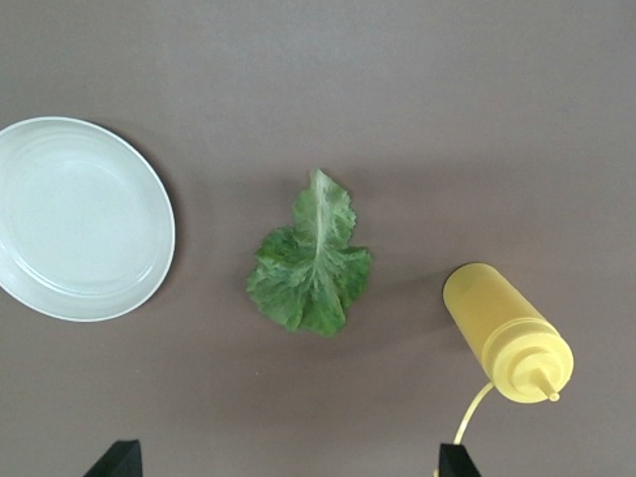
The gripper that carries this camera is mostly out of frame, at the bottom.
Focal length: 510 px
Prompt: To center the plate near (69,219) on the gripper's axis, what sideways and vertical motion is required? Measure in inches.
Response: The gripper should go 9.5 inches left and 2.9 inches up.

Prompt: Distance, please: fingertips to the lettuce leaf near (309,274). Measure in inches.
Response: My estimate: 13.6 inches.

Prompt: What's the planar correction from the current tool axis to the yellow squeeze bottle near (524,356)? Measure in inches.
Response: Shift 6.1 inches right and 1.0 inches down.

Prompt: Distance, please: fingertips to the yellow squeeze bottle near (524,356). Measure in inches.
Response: My estimate: 10.0 inches.

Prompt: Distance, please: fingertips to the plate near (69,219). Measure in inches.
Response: My estimate: 16.7 inches.

